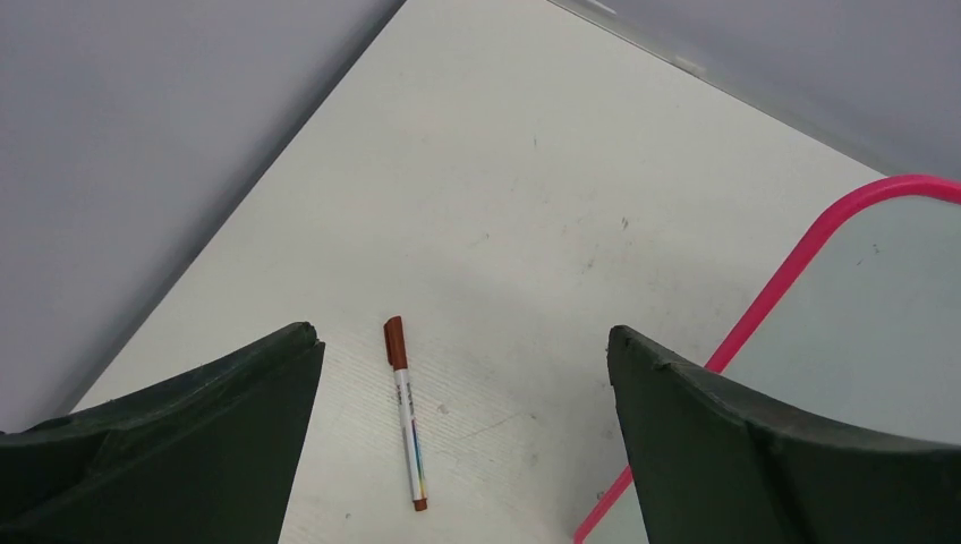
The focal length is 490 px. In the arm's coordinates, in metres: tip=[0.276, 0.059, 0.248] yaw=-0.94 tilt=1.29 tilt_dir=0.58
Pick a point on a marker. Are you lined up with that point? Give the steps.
Marker: at (391, 328)
Where the gripper would land if lowered vertically: (411, 423)
Gap right in the image ≈ -0.020 m
Gap up in the image ≈ 0.071 m
Image right, in the arm's axes = (cos(yaw), sin(yaw)) = (cos(-0.94), sin(-0.94)) = (0.590, -0.808)
Image up, in the arm's axes = (-sin(yaw), cos(yaw)) = (0.808, 0.590)
Move = gap right × image right + gap up × image up = -0.020 × (0.590, -0.808) + 0.071 × (0.808, 0.590) = (0.046, 0.058) m
New position = tip + move = (0.276, 0.059) + (0.046, 0.058) = (0.322, 0.117) m
Length of the move = √(0.046² + 0.058²) = 0.074 m
Lined up (within 0.02 m)? 0.074 ≥ 0.02, so no
